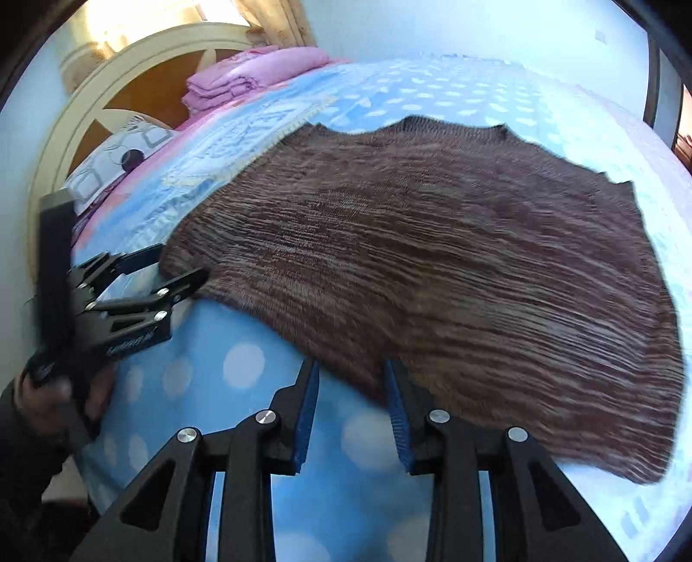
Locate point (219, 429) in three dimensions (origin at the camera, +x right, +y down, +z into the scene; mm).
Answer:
(-73, 75, 125)

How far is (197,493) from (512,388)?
0.13m

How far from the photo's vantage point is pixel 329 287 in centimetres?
15.8

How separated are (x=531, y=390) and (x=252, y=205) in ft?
0.82

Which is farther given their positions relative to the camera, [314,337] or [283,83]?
[283,83]

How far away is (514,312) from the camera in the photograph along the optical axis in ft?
0.40

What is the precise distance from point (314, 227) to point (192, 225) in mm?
140

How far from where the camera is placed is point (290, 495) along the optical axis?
3.98 inches

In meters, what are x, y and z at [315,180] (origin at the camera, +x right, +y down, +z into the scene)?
(-0.030, -0.108, 0.225)

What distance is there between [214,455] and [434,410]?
0.07 metres

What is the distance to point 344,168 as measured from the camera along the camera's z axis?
22.6 cm

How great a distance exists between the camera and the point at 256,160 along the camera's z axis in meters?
0.29

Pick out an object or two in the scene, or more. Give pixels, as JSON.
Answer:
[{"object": "patterned pillow", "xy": [117, 160]}]

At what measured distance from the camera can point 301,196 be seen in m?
0.21

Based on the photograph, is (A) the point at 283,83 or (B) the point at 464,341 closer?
(B) the point at 464,341

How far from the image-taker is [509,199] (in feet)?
0.52

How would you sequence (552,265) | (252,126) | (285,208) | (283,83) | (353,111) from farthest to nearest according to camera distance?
(283,83)
(252,126)
(353,111)
(285,208)
(552,265)

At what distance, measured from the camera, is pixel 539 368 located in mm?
102
